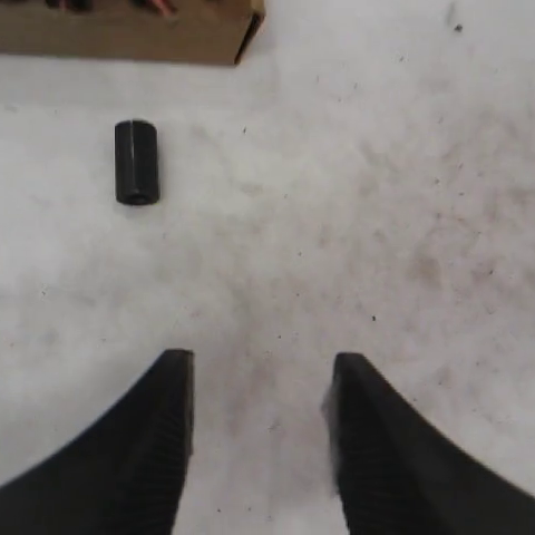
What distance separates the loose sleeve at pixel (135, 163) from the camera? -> 221 millimeters
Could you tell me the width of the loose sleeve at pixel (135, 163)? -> 17 millimeters
